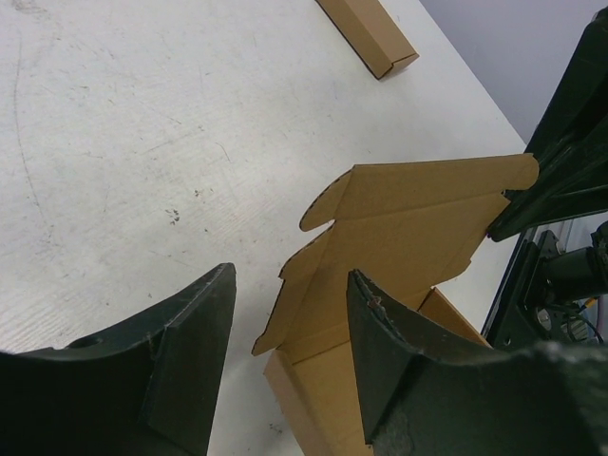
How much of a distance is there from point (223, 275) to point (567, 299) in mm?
502

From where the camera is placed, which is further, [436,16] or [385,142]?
[436,16]

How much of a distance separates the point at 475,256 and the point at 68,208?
405mm

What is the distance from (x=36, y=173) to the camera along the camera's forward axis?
0.213 metres

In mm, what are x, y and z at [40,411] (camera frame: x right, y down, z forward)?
(-32, 22, 45)

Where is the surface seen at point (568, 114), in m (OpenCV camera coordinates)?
(0.146, -0.064, 0.202)

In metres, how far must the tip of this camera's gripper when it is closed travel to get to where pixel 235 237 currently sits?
0.128

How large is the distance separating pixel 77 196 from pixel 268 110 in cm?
18.0

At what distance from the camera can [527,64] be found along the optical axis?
65.1cm

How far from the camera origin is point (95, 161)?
23.5cm

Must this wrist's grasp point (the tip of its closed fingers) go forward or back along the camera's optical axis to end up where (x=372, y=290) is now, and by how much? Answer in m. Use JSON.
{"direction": "back", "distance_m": 0.035}

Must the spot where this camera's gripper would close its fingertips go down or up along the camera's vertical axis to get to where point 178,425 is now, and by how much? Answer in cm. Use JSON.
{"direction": "down", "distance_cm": 2.7}

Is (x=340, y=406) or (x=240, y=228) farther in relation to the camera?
(x=240, y=228)

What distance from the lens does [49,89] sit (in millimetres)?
236

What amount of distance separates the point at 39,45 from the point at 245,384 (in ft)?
0.849

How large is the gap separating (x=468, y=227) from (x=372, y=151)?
8.37 inches

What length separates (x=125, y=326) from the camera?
8.6cm

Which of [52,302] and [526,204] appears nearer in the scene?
[52,302]

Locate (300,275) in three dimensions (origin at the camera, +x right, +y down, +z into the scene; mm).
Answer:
(-1, 17, 147)

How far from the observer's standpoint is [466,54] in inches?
27.49

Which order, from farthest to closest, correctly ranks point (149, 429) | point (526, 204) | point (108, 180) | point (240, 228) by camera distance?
point (240, 228), point (108, 180), point (526, 204), point (149, 429)

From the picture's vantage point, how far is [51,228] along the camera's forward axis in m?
0.207

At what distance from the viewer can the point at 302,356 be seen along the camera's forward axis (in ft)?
0.653

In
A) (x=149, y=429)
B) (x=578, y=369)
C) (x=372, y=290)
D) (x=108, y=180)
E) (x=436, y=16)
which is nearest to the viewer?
(x=578, y=369)

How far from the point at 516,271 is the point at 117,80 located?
1.589ft

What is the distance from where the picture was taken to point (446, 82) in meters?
0.580

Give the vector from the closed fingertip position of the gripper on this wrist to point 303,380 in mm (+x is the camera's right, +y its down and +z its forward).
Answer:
(6, 60, 44)
